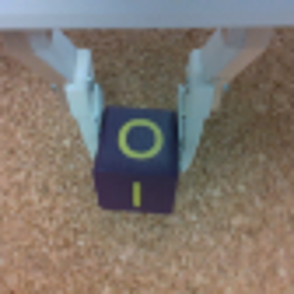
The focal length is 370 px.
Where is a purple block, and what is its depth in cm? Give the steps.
Pixel: (138, 162)
Edge pixels: (96, 159), (176, 159)
Apparent size = 176 - 96 = 80 px
Actual size ≈ 3.5 cm
Distance from the camera = focal length · actual size / apparent size = 370 · 3.5 / 80 = 16.2 cm
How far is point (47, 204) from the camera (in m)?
0.19
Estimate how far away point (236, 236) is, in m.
0.19
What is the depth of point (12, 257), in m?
0.18
